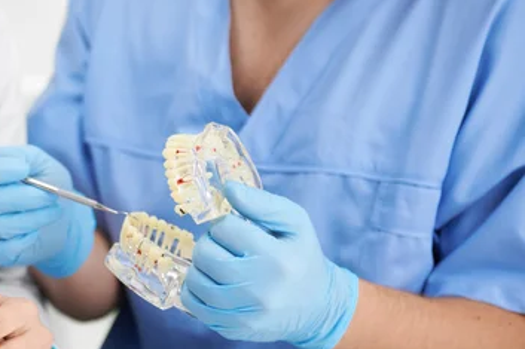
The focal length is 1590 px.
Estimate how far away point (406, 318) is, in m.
1.20
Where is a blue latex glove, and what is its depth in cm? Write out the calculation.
Location: (269, 276)
Endpoints: (210, 229), (342, 334)
Apparent span = √((342 - 210)² + (334 - 229)²) = 169 px
Real span ≈ 12.0 cm
Distance = focal length × real span / apparent span = 1590 × 12.0 / 169 = 112.9 cm
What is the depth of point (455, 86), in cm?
122.7
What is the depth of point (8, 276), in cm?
139.2
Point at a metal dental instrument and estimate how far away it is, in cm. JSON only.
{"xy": [58, 192], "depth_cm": 122.5}
